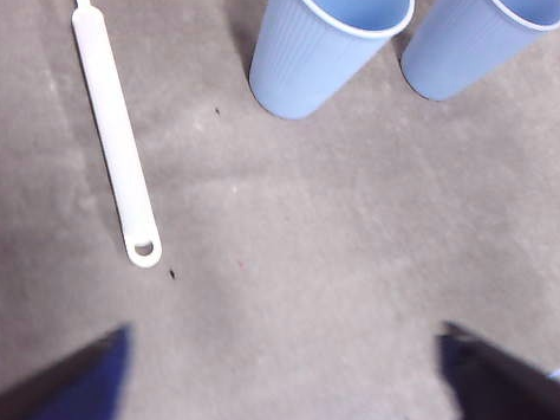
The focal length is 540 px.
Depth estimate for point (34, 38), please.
About 34.4 centimetres.

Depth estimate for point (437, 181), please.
About 42.0 centimetres.

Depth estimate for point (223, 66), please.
About 38.9 centimetres.

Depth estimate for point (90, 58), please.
About 33.1 centimetres.

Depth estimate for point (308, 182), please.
About 37.6 centimetres.

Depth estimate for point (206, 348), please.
About 30.6 centimetres.

